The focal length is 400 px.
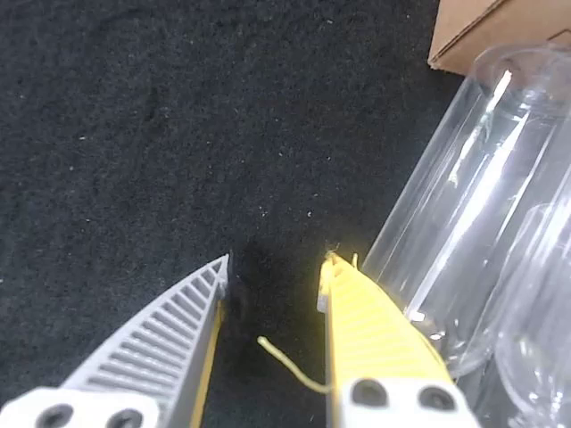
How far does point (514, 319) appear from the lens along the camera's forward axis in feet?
0.483

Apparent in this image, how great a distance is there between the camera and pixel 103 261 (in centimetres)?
14.4

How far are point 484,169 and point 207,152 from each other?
0.104m

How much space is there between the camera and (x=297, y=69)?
0.153 m

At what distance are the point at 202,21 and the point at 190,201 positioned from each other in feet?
0.218

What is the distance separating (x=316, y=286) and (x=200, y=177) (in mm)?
59

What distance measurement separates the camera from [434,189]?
0.505 feet

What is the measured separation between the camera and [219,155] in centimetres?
14.9

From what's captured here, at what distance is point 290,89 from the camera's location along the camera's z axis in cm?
15.2

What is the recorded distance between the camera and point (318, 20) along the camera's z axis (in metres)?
0.155

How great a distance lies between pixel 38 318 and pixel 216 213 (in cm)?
7.0

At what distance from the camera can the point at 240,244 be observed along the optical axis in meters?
0.148

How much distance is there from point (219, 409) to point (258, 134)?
0.101 m

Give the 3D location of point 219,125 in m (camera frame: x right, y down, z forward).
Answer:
(-0.021, -0.031, 0.149)

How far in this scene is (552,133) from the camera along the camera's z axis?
155mm

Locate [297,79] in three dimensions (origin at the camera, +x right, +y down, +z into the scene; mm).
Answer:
(8, -49, 153)

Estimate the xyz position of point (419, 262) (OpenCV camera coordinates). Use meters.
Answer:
(0.053, 0.020, 0.151)

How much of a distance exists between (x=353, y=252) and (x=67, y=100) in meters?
0.117
